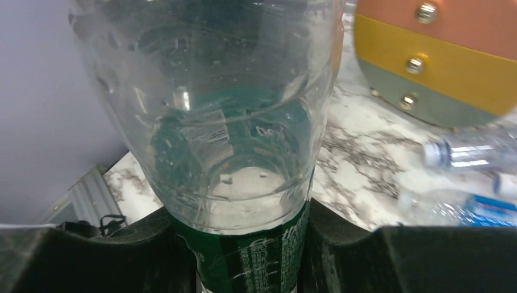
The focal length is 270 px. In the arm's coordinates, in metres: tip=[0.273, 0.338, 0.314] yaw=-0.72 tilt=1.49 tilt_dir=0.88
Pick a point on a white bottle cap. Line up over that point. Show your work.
White bottle cap: at (505, 180)
Spot straight below the gripper: (323, 270)
Offset right in the image ≈ 0.244 m
Offset up in the image ≈ 0.078 m
Image right, in the arm's axes = (cos(yaw), sin(yaw)) = (cos(-0.72), sin(-0.72)) = (0.752, -0.659)
Image up, in the arm's axes = (-sin(yaw), cos(yaw)) = (0.659, 0.752)
Move = offset right × image right + offset up × image up = 0.244 × (0.752, -0.659) + 0.078 × (0.659, 0.752) = (0.235, -0.102) m
Target = tip + move = (0.273, 0.338) + (0.235, -0.102) = (0.508, 0.236) m
Length of the move = √(0.235² + (-0.102)²) = 0.256 m
Lined up to begin with (within 0.02 m)? 0.256 ≥ 0.02, so no
